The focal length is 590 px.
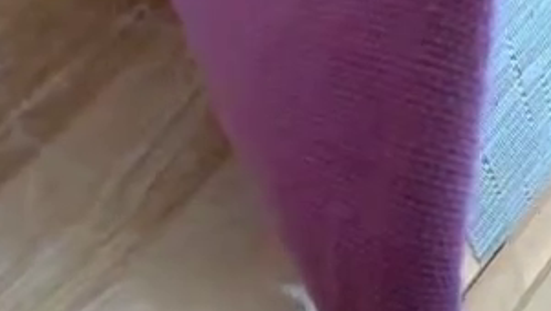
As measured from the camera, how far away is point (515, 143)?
0.651 ft

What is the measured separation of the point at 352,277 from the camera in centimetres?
7.3

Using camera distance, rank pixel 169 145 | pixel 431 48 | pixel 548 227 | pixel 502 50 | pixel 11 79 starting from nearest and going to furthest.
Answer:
pixel 431 48 → pixel 11 79 → pixel 169 145 → pixel 502 50 → pixel 548 227

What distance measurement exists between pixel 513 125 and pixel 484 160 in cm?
1.7

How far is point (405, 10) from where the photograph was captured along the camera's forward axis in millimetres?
73

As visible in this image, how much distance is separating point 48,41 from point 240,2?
35mm

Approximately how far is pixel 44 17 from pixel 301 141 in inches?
1.96

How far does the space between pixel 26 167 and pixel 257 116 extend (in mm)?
45

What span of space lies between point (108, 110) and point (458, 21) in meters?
0.066

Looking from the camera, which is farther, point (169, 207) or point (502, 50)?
point (502, 50)

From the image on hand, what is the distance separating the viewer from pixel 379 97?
73mm

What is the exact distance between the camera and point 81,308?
12.0 centimetres

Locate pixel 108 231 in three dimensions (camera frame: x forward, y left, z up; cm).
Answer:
(11.9, 3.2, -1.5)

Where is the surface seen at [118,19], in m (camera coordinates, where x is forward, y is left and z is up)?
(0.108, 0.027, 0.023)

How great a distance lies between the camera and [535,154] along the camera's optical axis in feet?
0.685

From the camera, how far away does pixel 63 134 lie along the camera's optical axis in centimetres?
10.8

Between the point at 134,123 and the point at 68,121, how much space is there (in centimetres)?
1.2

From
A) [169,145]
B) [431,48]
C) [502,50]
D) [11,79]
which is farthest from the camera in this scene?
[502,50]

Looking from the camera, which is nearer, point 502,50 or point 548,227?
point 502,50

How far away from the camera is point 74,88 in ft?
0.352

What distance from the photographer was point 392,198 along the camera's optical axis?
7.1 cm

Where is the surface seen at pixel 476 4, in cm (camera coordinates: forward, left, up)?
(7.1, -2.4, 1.8)
